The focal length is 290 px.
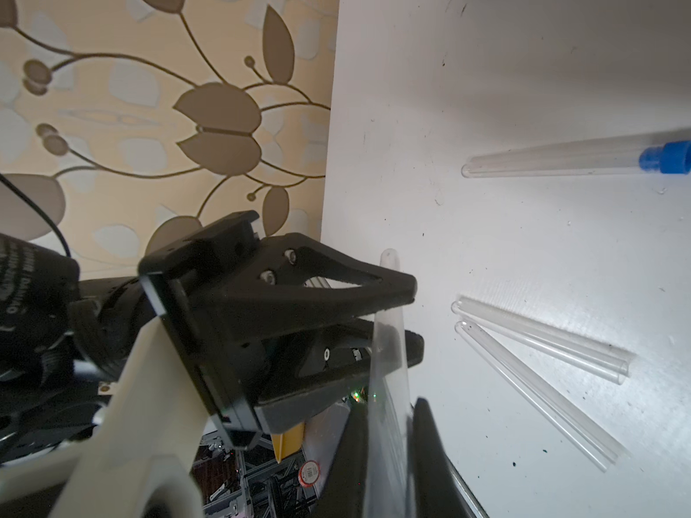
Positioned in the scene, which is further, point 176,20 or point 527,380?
point 176,20

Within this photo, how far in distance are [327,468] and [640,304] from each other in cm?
71.4

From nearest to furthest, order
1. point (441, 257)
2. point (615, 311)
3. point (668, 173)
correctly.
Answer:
point (668, 173)
point (615, 311)
point (441, 257)

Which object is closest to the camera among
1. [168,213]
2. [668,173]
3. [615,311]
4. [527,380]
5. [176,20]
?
[668,173]

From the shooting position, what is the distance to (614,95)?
0.159 metres

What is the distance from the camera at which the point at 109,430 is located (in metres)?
0.098

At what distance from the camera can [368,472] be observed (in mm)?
77

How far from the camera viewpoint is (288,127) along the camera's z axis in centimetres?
60.8

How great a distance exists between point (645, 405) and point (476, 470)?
0.594 ft

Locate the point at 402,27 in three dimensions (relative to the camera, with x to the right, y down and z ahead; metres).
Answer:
(0.067, -0.249, 0.327)

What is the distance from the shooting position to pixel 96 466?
0.291 ft

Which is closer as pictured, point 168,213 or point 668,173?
point 668,173

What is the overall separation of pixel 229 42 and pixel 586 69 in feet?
1.760

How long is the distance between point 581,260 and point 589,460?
135 mm

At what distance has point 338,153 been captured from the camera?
516 millimetres

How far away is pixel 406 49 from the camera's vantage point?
12.79 inches

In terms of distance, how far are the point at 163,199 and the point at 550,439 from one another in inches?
25.64

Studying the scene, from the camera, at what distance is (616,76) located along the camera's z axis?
0.158m

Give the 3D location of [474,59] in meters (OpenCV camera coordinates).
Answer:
(0.115, -0.165, 0.245)

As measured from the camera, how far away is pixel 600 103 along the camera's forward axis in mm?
167

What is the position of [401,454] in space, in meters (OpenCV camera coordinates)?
(0.016, 0.050, 0.080)

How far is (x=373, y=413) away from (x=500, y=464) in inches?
10.09

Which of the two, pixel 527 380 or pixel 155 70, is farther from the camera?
pixel 155 70
